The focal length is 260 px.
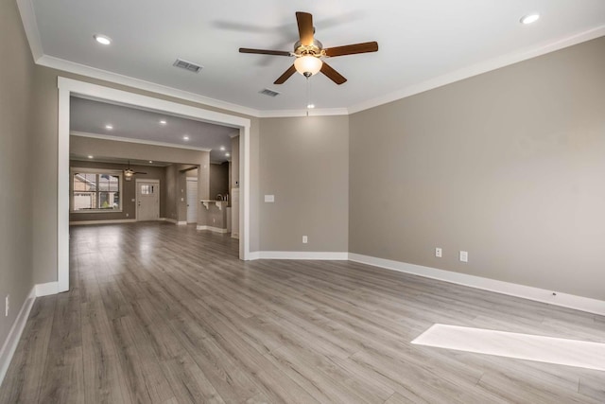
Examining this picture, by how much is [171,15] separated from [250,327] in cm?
295

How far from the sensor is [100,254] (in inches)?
206

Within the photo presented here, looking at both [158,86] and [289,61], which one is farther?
[158,86]

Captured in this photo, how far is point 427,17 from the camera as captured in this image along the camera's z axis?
2455mm

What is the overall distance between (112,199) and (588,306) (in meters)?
15.0

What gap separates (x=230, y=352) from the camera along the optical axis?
6.45 feet

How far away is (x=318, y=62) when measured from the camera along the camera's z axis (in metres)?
2.36

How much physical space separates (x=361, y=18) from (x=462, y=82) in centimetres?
187

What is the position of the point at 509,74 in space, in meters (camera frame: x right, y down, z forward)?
(2.47, -1.52, 3.12)

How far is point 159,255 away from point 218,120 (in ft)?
9.50

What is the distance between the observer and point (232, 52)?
3.05m

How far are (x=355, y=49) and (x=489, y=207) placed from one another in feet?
8.27

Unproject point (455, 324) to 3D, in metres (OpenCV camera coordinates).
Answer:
(1.42, 1.13, 2.43)

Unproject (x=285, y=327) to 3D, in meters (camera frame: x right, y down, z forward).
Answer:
(-0.16, 1.13, 2.35)

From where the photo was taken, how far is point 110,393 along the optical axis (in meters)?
1.54

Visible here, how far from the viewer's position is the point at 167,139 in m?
8.28

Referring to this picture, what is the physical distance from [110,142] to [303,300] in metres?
8.14

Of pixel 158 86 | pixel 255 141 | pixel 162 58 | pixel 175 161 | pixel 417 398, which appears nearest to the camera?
pixel 417 398

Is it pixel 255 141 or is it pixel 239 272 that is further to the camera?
pixel 255 141

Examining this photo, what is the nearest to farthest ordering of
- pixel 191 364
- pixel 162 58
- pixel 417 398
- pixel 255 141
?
pixel 417 398 < pixel 191 364 < pixel 162 58 < pixel 255 141

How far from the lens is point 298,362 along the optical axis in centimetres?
185

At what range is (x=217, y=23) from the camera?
255 cm

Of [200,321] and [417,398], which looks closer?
[417,398]
